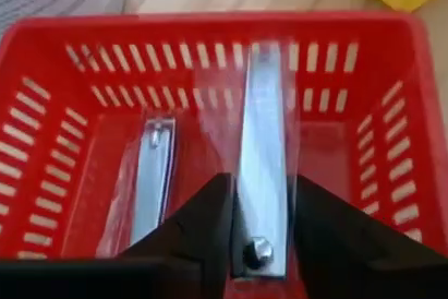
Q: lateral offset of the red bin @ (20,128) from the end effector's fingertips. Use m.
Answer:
Left: 0.089 meters
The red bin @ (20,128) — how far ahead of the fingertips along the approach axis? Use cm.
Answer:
Around 2.9 centimeters
